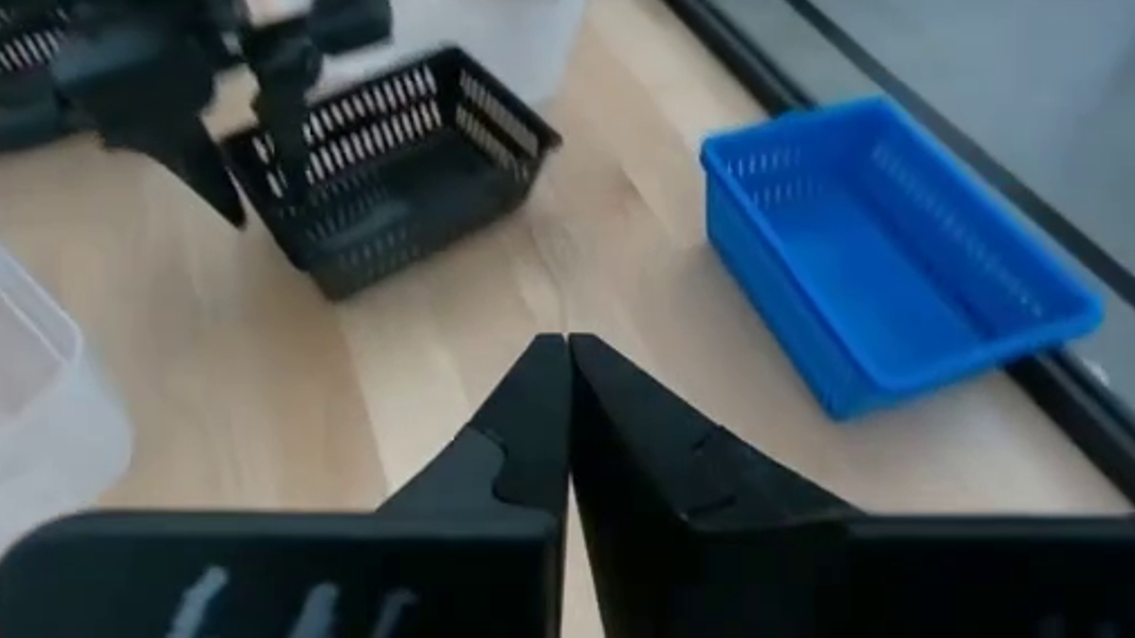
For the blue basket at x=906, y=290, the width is twelve centimetres.
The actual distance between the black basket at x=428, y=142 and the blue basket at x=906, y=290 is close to twenty-eight centimetres.
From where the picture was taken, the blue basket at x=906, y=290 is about thirty-seven centimetres away.
